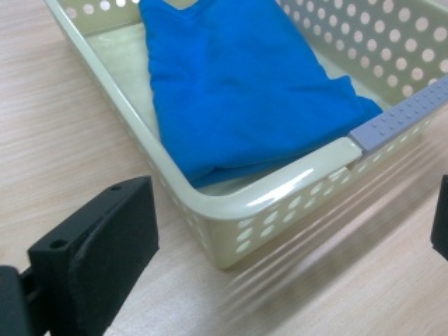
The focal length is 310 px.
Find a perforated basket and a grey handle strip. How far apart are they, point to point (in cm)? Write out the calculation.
Perforated basket: pixel (412, 51), depth ≈ 22.4 cm
Grey handle strip: pixel (373, 135), depth ≈ 12.0 cm
Difference across the image ≈ 9.9 cm
Depth difference = 22.4 - 12.0 = 10.4 cm
Total distance = sqrt(difference across the image^2 + depth difference^2) = sqrt(9.9^2 + 10.4^2) = 14.4 cm
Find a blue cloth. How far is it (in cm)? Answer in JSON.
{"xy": [251, 108], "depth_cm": 20.5}
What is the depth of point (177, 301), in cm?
15.5
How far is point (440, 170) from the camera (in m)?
0.223
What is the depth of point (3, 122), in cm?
21.7
